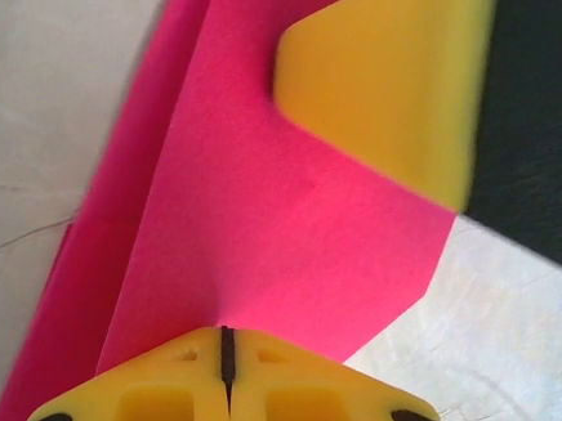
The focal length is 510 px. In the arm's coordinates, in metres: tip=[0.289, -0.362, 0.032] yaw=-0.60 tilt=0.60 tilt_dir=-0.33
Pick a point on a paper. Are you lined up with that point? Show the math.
Paper: pixel (244, 215)
Where the gripper would land if lowered vertically: (201, 330)
Offset right in the image ≈ 0.009 m
Offset up in the image ≈ 0.023 m
Image right, in the arm's axes = (cos(yaw), sin(yaw)) = (cos(-0.60), sin(-0.60)) = (0.825, -0.565)
Image up, in the arm's axes = (-sin(yaw), cos(yaw)) = (0.565, 0.825)
Move = offset right · image right + offset up · image up = 0.009 · (0.825, -0.565) + 0.023 · (0.565, 0.825) = (0.020, 0.014) m
Goal = tip + move = (0.289, -0.362) + (0.020, 0.014) = (0.309, -0.348) m
Length of the move = √(0.020² + 0.014²) = 0.024 m
Lined up (within 0.02 m)? 0.024 ≥ 0.02, so no
